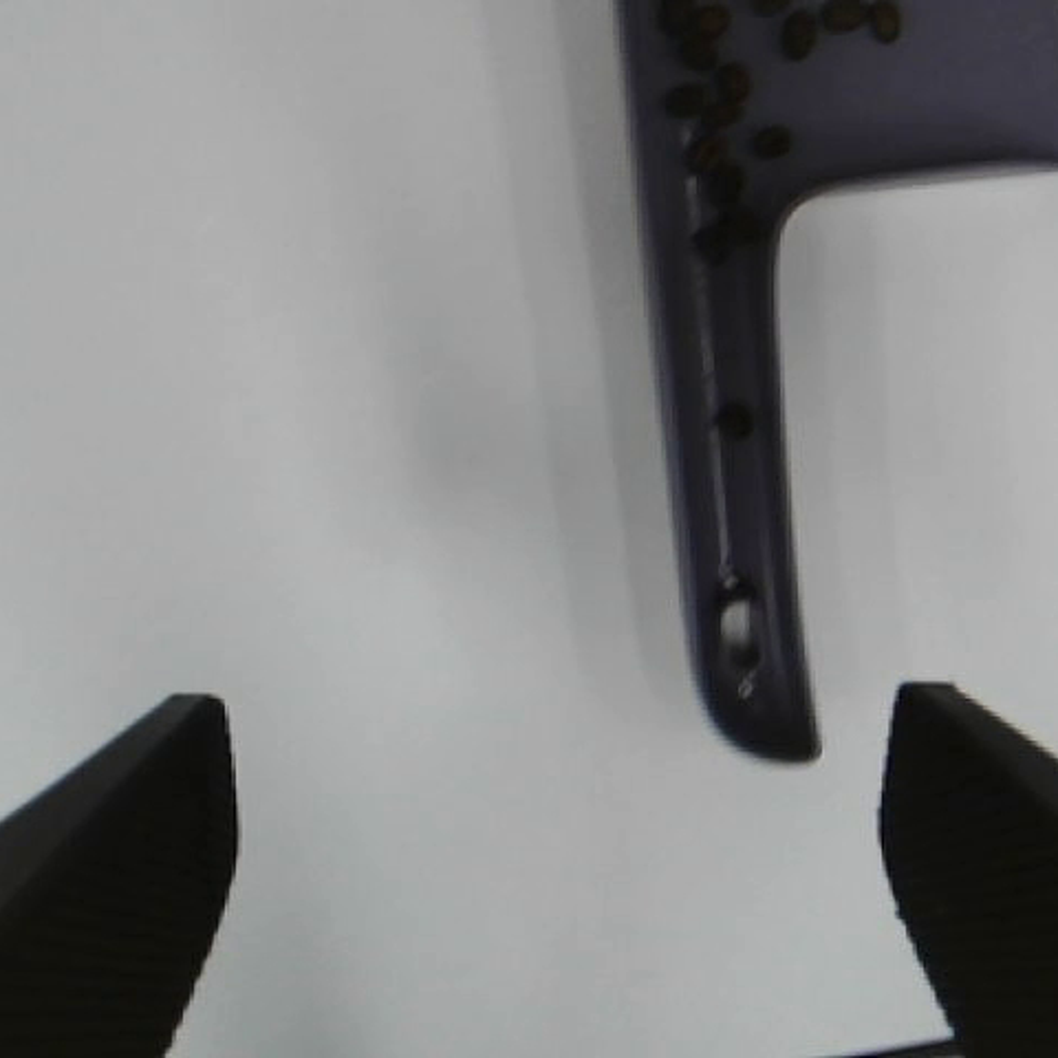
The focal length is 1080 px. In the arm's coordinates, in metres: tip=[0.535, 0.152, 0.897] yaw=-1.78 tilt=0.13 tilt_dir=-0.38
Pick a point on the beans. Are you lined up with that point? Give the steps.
Beans: pixel (726, 109)
Where the gripper would land: (530, 448)
Gap right in the image ~ 0.047 m
Gap up in the image ~ 0.087 m
Image right, in the arm's axes = (cos(yaw), sin(yaw)) = (cos(-1.78), sin(-1.78)) = (-0.208, -0.978)
Image up, in the arm's axes = (-sin(yaw), cos(yaw)) = (0.978, -0.208)
Move = gap right * image right + gap up * image up = 0.047 * (-0.208, -0.978) + 0.087 * (0.978, -0.208) = (0.075, -0.064) m
New position = tip + move = (0.535, 0.152) + (0.075, -0.064) = (0.610, 0.088) m
Distance to move = sqrt(0.075**2 + (-0.064)**2) = 0.099 m
Lined up (within 0.02 m)? 0.099 >= 0.02, so no
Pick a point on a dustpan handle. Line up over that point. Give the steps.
Dustpan handle: pixel (737, 441)
Where the gripper would land: (530, 448)
Gap right in the image ~ 0.053 m
Gap up in the image ~ 0.005 m
Image right, in the arm's axes = (cos(yaw), sin(yaw)) = (cos(-1.78), sin(-1.78)) = (-0.208, -0.978)
Image up, in the arm's axes = (-sin(yaw), cos(yaw)) = (0.978, -0.208)
Move = gap right * image right + gap up * image up = 0.053 * (-0.208, -0.978) + 0.005 * (0.978, -0.208) = (-0.006, -0.053) m
New position = tip + move = (0.535, 0.152) + (-0.006, -0.053) = (0.529, 0.099) m
Distance to move = sqrt((-0.006)**2 + (-0.053)**2) = 0.053 m
Lined up before moving (within 0.02 m)? 0.053 >= 0.02, so no
